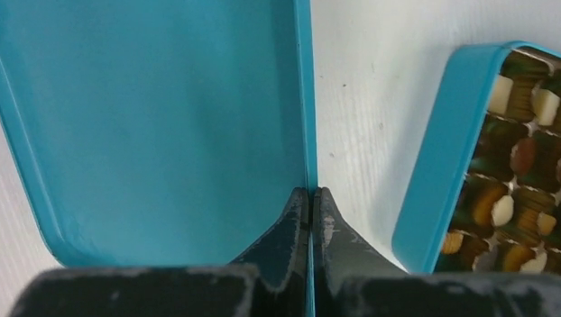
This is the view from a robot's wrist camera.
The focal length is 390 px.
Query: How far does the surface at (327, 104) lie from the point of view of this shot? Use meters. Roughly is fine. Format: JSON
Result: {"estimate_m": 0.28}
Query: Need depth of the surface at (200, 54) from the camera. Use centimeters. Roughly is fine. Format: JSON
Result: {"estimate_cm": 15}
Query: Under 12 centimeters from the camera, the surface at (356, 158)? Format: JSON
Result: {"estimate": false}
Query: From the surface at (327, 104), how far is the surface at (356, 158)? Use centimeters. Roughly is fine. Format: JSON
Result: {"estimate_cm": 5}
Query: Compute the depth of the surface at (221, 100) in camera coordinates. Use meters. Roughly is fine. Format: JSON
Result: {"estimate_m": 0.15}
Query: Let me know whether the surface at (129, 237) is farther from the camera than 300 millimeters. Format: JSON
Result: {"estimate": false}
